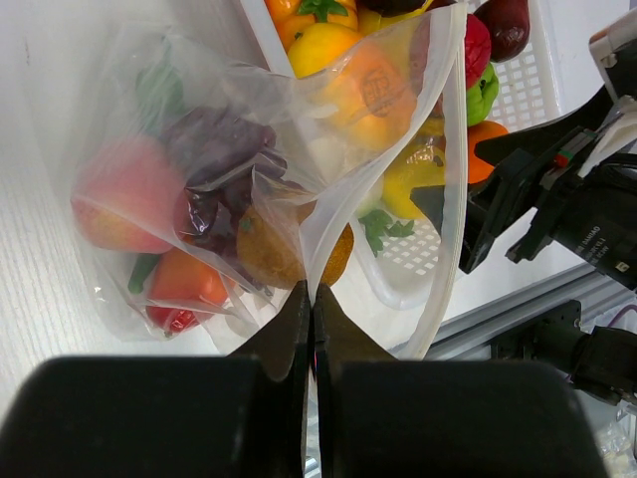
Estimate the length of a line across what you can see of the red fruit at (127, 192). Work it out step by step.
True size ≈ 6.9 cm
Edges: (73, 190), (184, 196)
Size in the image = √((184 - 73)² + (196 - 190)²) = 111 px
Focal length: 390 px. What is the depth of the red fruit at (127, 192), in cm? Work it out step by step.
Depth = focal length · true size / size in the image = 390 · 6.9 / 111 = 24.2 cm
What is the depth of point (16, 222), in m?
0.266
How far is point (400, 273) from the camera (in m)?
0.334
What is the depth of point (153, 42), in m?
0.287
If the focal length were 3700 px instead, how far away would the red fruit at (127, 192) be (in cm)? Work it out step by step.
Depth = focal length · true size / size in the image = 3700 · 6.9 / 111 = 230.0 cm
